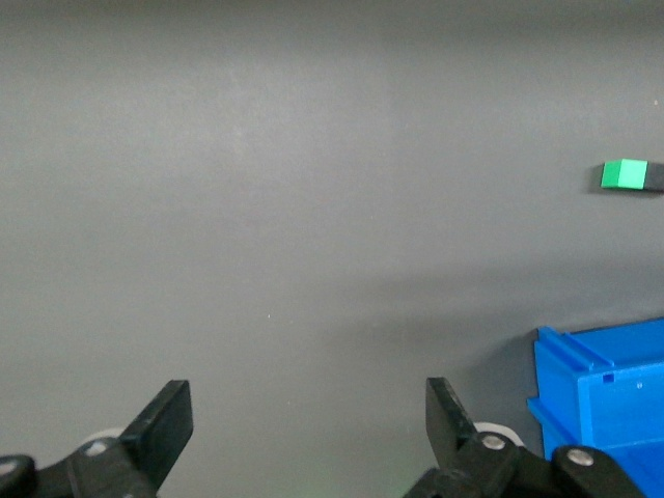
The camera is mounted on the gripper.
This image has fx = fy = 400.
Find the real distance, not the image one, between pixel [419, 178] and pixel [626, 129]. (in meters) 0.294
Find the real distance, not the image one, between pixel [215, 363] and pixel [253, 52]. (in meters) 0.449
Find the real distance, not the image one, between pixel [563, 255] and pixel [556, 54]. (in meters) 0.278
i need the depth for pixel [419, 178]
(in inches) 22.2
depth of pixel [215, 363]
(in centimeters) 61.0
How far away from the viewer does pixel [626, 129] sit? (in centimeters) 55.4
